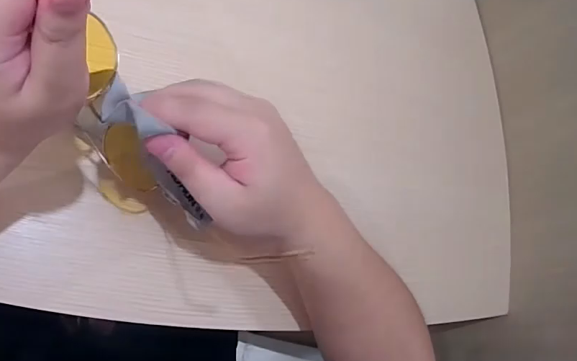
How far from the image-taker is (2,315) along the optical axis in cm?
40.5

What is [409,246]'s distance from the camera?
21.48 inches

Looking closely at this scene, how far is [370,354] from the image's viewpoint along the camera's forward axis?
333 mm

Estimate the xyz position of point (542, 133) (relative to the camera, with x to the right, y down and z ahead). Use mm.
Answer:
(452, -64, 674)

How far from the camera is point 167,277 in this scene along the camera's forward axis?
0.334 meters

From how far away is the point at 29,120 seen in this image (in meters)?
0.169

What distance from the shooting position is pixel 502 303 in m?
0.579

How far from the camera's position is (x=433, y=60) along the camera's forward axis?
587 millimetres

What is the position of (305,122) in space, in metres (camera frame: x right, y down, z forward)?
(0.020, -0.063, 0.493)

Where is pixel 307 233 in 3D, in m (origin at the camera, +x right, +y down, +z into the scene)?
(0.014, 0.034, 0.291)

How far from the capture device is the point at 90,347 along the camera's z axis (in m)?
0.458

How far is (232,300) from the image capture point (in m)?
0.359
